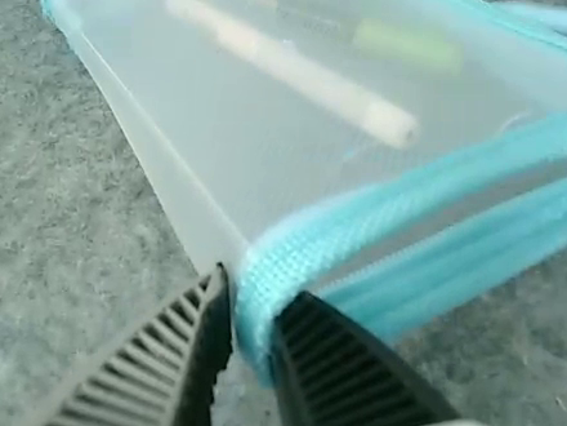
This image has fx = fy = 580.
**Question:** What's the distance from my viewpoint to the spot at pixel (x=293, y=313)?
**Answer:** around 4.5 inches

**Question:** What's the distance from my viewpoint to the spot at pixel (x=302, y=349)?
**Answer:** around 4.1 inches

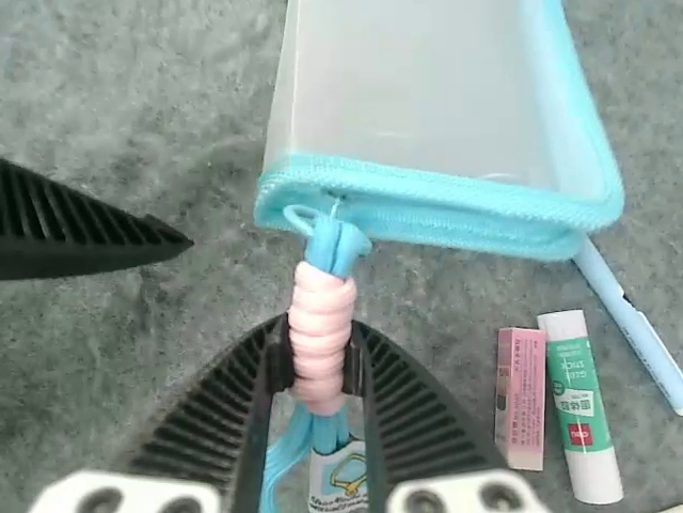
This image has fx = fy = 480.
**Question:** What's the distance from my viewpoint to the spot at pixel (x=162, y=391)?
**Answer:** around 7.9 inches

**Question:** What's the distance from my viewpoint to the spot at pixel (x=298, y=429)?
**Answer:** around 5.2 inches

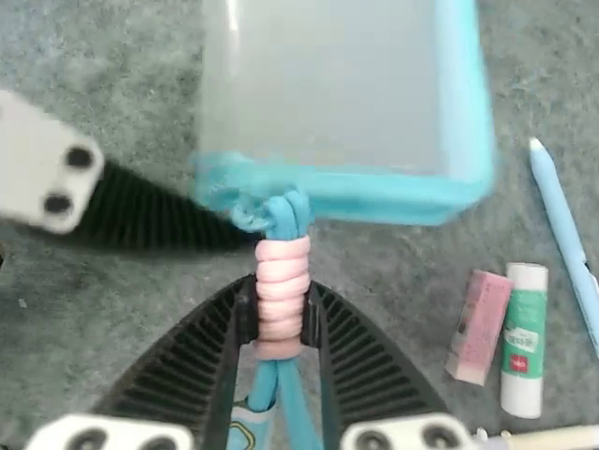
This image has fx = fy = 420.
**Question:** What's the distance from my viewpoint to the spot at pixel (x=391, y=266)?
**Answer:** around 9.1 inches

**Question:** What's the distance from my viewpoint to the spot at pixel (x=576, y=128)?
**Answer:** around 9.5 inches

